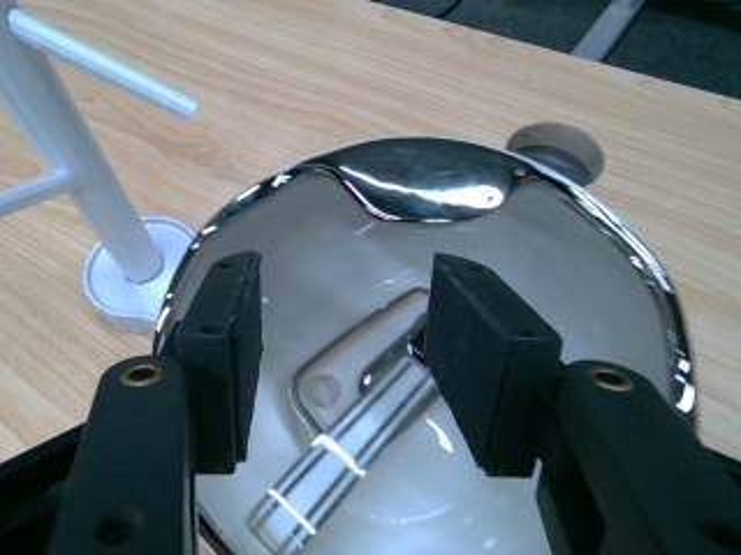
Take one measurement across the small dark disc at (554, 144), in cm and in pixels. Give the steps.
True size ≈ 4.7 cm
Endpoints: (522, 129), (603, 168)
Size in pixels = √((603 − 522)² + (168 − 129)²) = 90 px
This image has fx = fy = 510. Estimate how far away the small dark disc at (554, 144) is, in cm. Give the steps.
Distance = focal length × true size / size in pixels = 510 × 4.7 / 90 = 26.6 cm
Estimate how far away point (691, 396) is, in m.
0.112
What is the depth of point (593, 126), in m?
0.278
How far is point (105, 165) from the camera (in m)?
0.187
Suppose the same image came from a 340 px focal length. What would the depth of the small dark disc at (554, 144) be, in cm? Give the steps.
Distance = focal length × true size / size in pixels = 340 × 4.7 / 90 = 17.8 cm
